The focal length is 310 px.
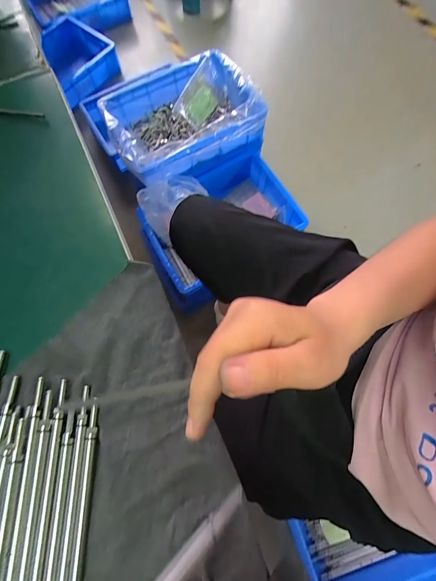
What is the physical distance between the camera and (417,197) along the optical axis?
1.417 metres

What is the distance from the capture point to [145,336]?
240 mm

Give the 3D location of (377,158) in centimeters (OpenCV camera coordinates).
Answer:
(66.0, -54.9, 128.4)

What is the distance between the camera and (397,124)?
1.131 metres

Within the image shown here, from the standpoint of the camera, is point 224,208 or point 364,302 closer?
point 364,302

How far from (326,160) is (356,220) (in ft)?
1.607

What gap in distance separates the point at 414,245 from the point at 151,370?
0.812 feet

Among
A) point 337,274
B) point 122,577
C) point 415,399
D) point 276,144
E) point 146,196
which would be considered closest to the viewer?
point 122,577

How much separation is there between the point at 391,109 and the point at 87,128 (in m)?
1.037

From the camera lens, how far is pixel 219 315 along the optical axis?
0.832 metres

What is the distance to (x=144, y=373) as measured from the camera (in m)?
0.233

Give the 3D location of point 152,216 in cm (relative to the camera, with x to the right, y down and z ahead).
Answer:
(-17.1, -19.2, 80.3)

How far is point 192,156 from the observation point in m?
0.812

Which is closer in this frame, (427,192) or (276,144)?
(276,144)

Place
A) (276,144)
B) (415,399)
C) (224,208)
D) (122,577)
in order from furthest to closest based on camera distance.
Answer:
(276,144) → (224,208) → (415,399) → (122,577)

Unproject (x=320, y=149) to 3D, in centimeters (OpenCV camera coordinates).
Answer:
(39.9, -54.7, 120.5)

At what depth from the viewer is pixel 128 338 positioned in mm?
237

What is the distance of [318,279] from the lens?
1.466ft

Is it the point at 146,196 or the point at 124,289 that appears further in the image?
the point at 146,196

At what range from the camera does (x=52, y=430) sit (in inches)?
8.57

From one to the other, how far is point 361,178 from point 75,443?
4.969ft

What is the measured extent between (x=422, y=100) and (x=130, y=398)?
1.368 m

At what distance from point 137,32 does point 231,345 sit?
1465 mm
